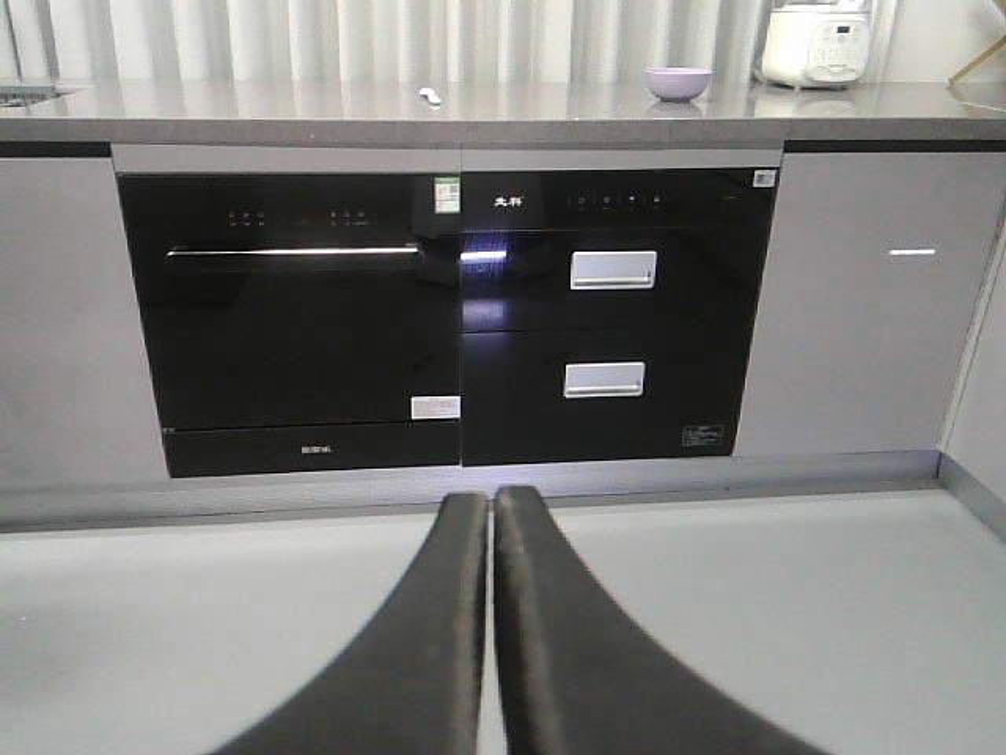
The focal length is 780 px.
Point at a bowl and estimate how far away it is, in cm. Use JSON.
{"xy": [676, 85], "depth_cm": 152.6}
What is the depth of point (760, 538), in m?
1.567
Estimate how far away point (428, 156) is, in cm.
134.8
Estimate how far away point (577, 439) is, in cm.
162.6
